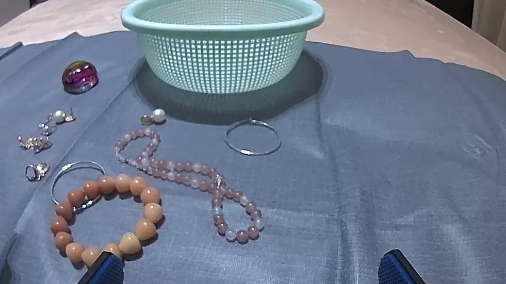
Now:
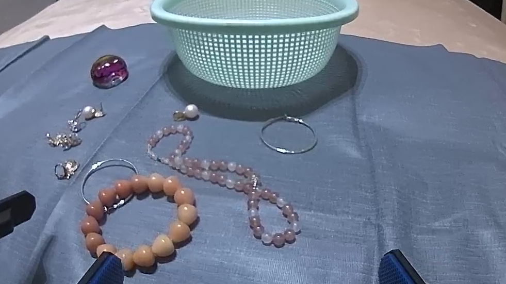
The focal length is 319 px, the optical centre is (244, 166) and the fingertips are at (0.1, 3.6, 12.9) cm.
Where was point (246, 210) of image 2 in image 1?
[210, 209]
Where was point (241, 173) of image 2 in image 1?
[206, 173]
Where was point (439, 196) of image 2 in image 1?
[402, 194]
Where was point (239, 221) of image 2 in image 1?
[203, 220]
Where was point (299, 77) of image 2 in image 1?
[265, 82]
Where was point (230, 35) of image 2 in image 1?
[198, 41]
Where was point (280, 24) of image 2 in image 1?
[247, 30]
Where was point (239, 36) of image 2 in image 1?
[205, 42]
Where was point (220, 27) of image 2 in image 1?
[188, 32]
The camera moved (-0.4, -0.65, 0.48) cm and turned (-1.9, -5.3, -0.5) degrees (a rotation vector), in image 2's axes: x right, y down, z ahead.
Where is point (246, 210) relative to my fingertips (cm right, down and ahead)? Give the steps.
Same point in image 1: (210, 209)
Lens distortion: small
Without the rotation = (210, 209) rotated by (1.9, 5.3, 0.5) degrees = (239, 198)
Parallax in y = 198 - 210 = -12 px
Pixels from centre = 198 - 166 = 32 px
Depth = (focal length * move down - pixels from centre * move ahead) / parallax = (319 * (-0.65) - 32 * 0.48) / (-12) = (-207.35 - 15.36) / (-12) = -222.71 / (-12) = 18.6 cm
Right of the camera = (x - centre x) * depth / focal length = (246 - 244) * 18.6 / 319 = 0.1 cm
Down from the camera = (y - centre y) * depth / focal length = (210 - 166) * 18.6 / 319 = 2.6 cm
Offset = (right, down, depth) - fingertips = (0.1, 2.6, 18.6) - (0.1, 3.6, 12.9) = (0.0, -1.0, 5.7) cm
Is that point where the fingertips would close? no
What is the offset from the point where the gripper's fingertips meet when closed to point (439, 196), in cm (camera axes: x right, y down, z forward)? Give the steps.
Same point in image 1: (402, 194)
Lens distortion: too large to triangulate
Estimated depth: about 18.0 cm
Right of the camera: about 12.8 cm
Down from the camera: about 2.0 cm
Offset = (right, down, depth) - fingertips = (12.8, 2.0, 18.0) - (0.1, 3.6, 12.9) = (12.7, -1.6, 5.1) cm
Is that point where the fingertips would close? no
